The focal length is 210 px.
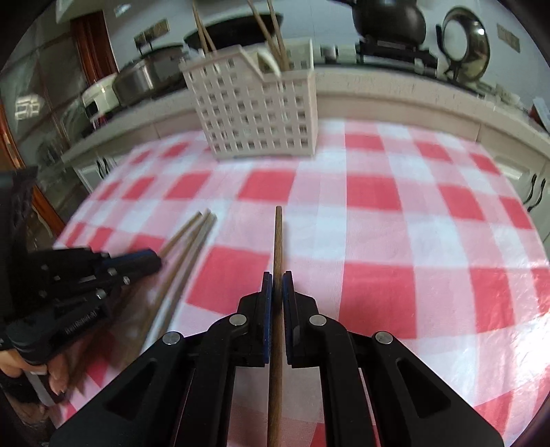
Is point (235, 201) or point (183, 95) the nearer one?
point (235, 201)

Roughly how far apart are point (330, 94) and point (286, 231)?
259 millimetres

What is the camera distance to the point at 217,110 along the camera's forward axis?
22.7 cm

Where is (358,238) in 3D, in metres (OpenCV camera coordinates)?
(0.067, 0.009, 0.164)

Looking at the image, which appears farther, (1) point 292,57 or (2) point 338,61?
(2) point 338,61

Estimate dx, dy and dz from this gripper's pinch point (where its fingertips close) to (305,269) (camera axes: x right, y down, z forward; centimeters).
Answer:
(2.1, -0.6, 2.5)

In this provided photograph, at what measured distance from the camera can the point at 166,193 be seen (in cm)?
26.0

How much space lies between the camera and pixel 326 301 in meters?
0.135

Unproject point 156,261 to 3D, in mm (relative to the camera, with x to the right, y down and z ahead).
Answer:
(-104, 30, 162)

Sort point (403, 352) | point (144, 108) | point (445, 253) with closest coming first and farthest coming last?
point (403, 352)
point (445, 253)
point (144, 108)

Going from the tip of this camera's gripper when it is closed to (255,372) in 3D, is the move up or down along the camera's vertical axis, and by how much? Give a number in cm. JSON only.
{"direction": "down", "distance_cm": 5.3}

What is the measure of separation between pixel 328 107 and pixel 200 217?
0.278 meters

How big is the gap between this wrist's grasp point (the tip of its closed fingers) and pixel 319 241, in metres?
0.058

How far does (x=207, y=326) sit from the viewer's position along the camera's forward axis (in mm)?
134

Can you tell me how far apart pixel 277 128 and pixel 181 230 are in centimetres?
15.7

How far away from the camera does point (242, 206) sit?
0.212m

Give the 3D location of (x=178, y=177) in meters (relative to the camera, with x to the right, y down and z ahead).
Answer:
(-0.142, -0.073, 0.281)

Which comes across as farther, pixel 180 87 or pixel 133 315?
pixel 180 87

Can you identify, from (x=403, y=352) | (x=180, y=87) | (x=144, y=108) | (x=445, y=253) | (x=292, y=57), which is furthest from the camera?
(x=180, y=87)

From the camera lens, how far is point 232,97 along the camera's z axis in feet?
0.679

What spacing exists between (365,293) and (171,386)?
0.128m

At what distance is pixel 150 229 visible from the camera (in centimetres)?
21.5

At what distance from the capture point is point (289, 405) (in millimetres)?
92

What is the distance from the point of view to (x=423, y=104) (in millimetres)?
242

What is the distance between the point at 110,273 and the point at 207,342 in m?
0.114

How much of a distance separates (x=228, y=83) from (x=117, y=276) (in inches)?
8.62

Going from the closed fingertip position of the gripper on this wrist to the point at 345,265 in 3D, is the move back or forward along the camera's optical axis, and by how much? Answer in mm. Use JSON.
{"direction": "forward", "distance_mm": 21}
